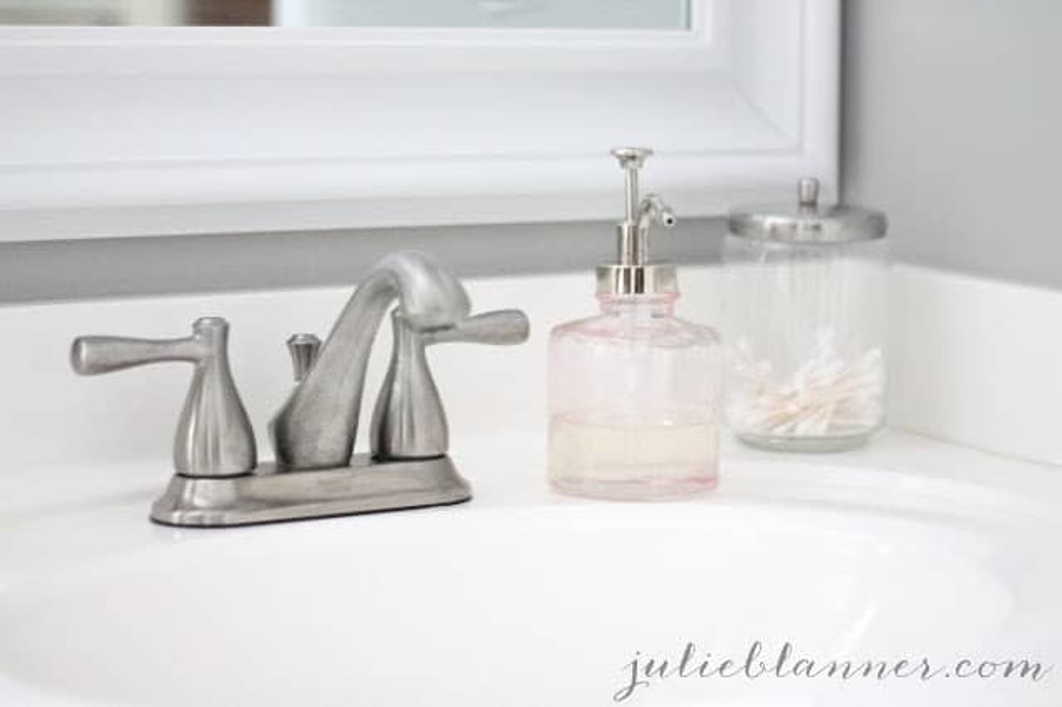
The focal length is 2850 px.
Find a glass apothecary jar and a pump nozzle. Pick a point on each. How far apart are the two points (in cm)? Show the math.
Glass apothecary jar: at (805, 322), depth ≈ 154.6 cm
Pump nozzle: at (638, 234), depth ≈ 143.8 cm
Gap across the image ≈ 10.4 cm
Depth gap = 154.6 - 143.8 = 10.8 cm
Distance = sqrt(gap across the image^2 + depth gap^2) = sqrt(10.4^2 + 10.8^2) = 15.0 cm
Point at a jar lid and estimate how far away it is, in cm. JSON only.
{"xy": [807, 219], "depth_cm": 151.4}
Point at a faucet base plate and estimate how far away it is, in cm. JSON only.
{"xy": [311, 492], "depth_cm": 138.6}
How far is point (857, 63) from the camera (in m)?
1.638
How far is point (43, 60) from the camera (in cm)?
143.5
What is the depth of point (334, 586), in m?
1.351
